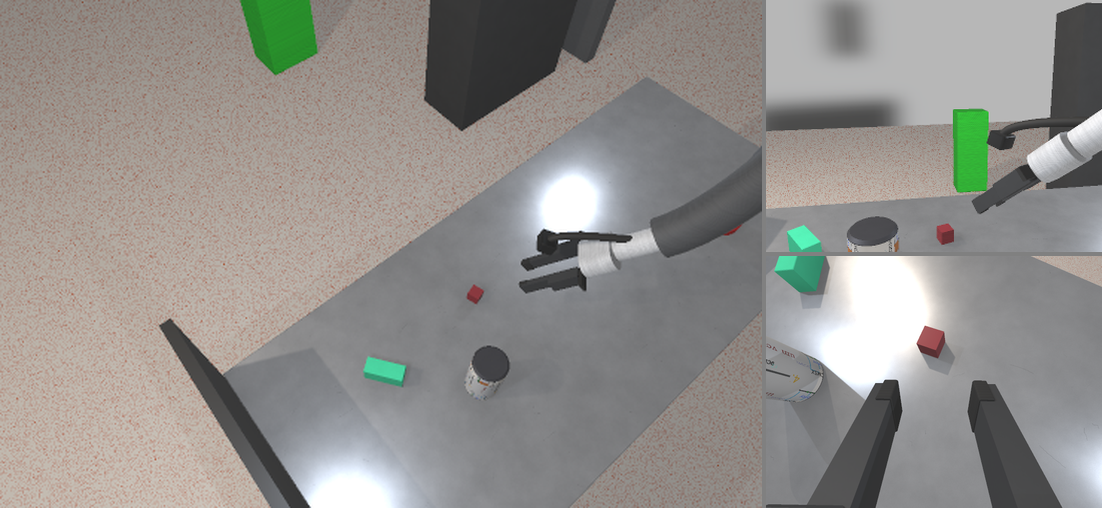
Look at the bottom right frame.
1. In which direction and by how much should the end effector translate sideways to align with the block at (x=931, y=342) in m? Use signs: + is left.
0.005
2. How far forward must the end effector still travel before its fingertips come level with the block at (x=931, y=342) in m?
0.106
